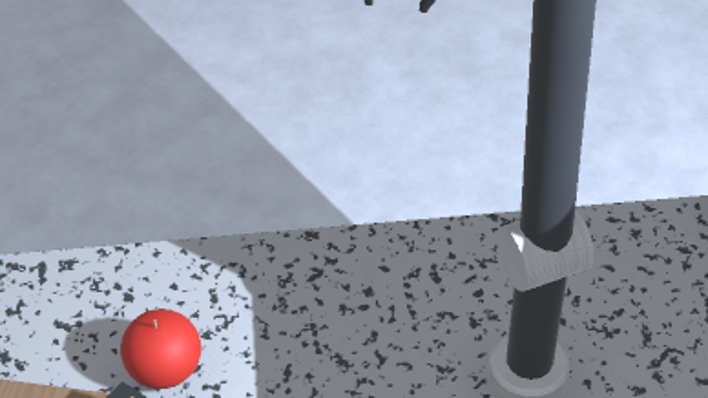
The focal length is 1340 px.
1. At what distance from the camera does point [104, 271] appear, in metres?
1.26 meters
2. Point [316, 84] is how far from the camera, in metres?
2.35 meters
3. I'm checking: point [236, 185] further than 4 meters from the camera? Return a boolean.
false
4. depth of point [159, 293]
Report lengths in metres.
1.24 meters
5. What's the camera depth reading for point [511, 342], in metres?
1.11 meters
